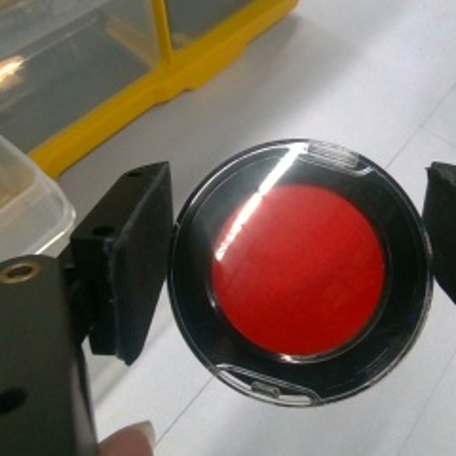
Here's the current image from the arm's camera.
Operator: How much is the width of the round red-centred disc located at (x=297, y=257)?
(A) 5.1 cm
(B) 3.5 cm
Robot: B
